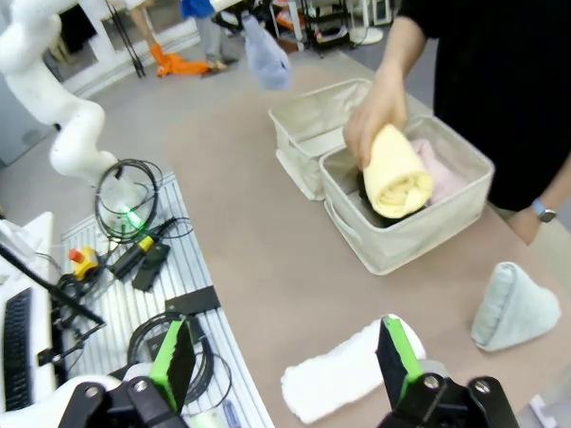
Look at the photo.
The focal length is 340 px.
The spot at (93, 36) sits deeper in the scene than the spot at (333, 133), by 2290mm.
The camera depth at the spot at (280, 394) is 522mm.
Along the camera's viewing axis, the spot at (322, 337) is 571mm out.
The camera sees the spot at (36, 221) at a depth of 1101mm.
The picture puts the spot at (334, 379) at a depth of 457mm.
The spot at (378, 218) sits 697mm from the camera.
